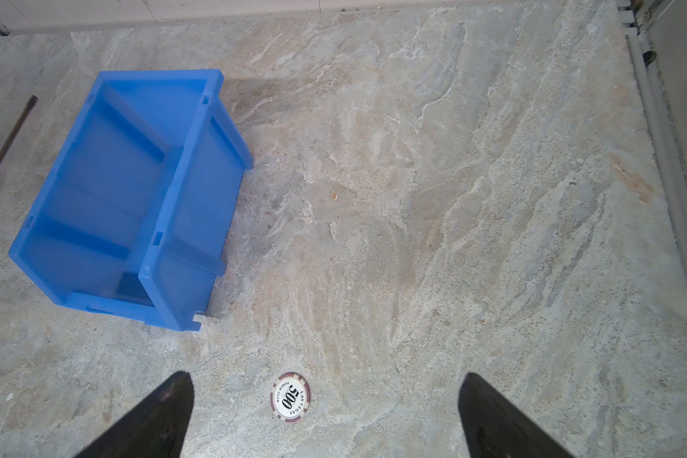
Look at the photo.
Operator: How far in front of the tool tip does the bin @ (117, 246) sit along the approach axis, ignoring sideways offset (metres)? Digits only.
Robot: 0.229
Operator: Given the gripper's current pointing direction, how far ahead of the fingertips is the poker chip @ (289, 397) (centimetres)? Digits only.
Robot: 10.7
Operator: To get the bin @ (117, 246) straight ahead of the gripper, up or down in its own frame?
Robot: down
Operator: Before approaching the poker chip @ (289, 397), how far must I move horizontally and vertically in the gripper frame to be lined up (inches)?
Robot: 1.5 to the left, then 7.1 down
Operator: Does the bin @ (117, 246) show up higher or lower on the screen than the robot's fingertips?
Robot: higher
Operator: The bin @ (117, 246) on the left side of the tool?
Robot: yes
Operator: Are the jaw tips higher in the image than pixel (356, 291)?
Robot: no
